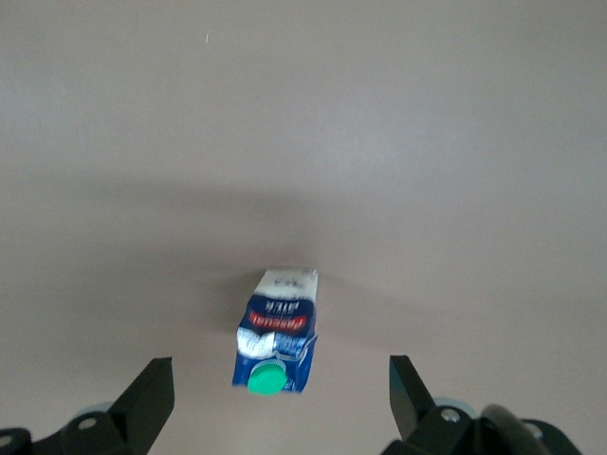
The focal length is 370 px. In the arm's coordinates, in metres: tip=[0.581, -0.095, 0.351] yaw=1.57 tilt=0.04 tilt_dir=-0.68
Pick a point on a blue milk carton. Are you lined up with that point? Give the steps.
Blue milk carton: pixel (277, 336)
Spot straight below the gripper: (302, 234)
Error right in the image: about -0.018 m
Error up in the image: about -0.061 m
Image right, in the arm's axes = (cos(yaw), sin(yaw)) = (cos(1.57), sin(1.57)) = (0.001, 1.000)
Image up, in the arm's axes = (-sin(yaw), cos(yaw)) = (-1.000, 0.001)
Move = error right * image right + error up * image up = -0.018 * (0.001, 1.000) + (-0.061) * (-1.000, 0.001) = (0.061, -0.018) m
New position = tip + move = (0.581, -0.095) + (0.061, -0.018) = (0.642, -0.113) m
Length of the move = sqrt(0.061^2 + (-0.018)^2) = 0.064 m
Lined up (within 0.02 m)? 0.064 >= 0.02, so no
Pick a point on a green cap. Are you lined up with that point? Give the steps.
Green cap: pixel (268, 378)
Spot straight below the gripper: (302, 234)
Error right in the image: about -0.026 m
Error up in the image: about -0.100 m
Image right, in the arm's axes = (cos(yaw), sin(yaw)) = (cos(1.57), sin(1.57)) = (0.001, 1.000)
Image up, in the arm's axes = (-sin(yaw), cos(yaw)) = (-1.000, 0.001)
Move = error right * image right + error up * image up = -0.026 * (0.001, 1.000) + (-0.100) * (-1.000, 0.001) = (0.100, -0.026) m
New position = tip + move = (0.581, -0.095) + (0.100, -0.026) = (0.681, -0.121) m
Length of the move = sqrt(0.100^2 + (-0.026)^2) = 0.103 m
Lined up (within 0.02 m)? 0.103 >= 0.02, so no
